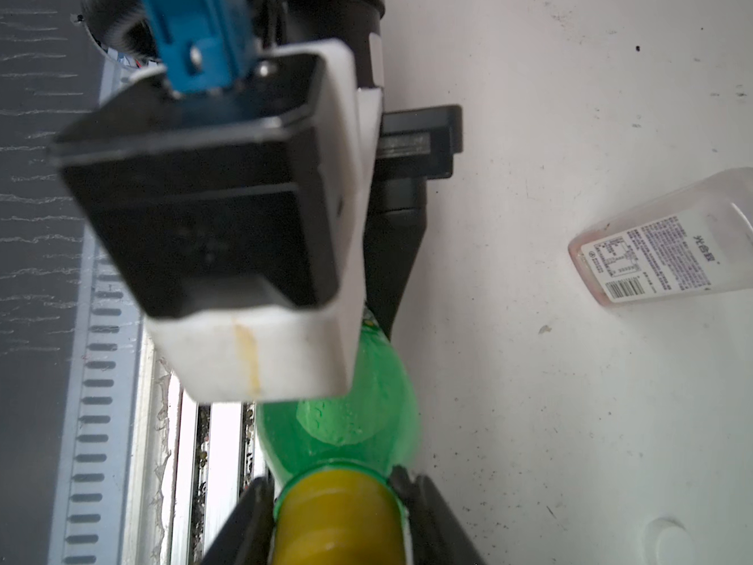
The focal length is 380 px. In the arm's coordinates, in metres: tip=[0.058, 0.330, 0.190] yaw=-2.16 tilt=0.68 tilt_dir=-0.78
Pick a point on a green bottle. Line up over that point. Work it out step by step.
Green bottle: pixel (324, 532)
Where the gripper would land: (344, 497)
Gap right in the image ~ -0.007 m
Gap up in the image ~ 0.000 m
Image right, in the arm's axes = (cos(yaw), sin(yaw)) = (cos(-2.16), sin(-2.16)) = (-0.556, -0.831)
Image up, in the arm's axes = (-sin(yaw), cos(yaw)) = (0.831, -0.556)
Move = gap right * image right + gap up * image up = -0.007 * (-0.556, -0.831) + 0.000 * (0.831, -0.556) = (0.004, 0.006) m
New position = tip + move = (0.058, 0.330) + (0.004, 0.006) = (0.062, 0.336) m
Length of the move = sqrt(0.004**2 + 0.006**2) = 0.007 m
Lined up already (within 0.02 m)? 0.007 < 0.02, so yes
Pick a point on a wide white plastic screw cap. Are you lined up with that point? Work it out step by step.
Wide white plastic screw cap: pixel (668, 542)
Where the gripper would land: (344, 497)
Gap right in the image ~ 0.294 m
Gap up in the image ~ -0.099 m
Image right, in the arm's axes = (cos(yaw), sin(yaw)) = (cos(-2.16), sin(-2.16)) = (-0.556, -0.831)
Image up, in the arm's axes = (-sin(yaw), cos(yaw)) = (0.831, -0.556)
Move = gap right * image right + gap up * image up = 0.294 * (-0.556, -0.831) + (-0.099) * (0.831, -0.556) = (-0.246, -0.189) m
New position = tip + move = (0.058, 0.330) + (-0.246, -0.189) = (-0.188, 0.141) m
Length of the move = sqrt((-0.246)**2 + (-0.189)**2) = 0.310 m
Lined up (within 0.02 m)? 0.310 >= 0.02, so no
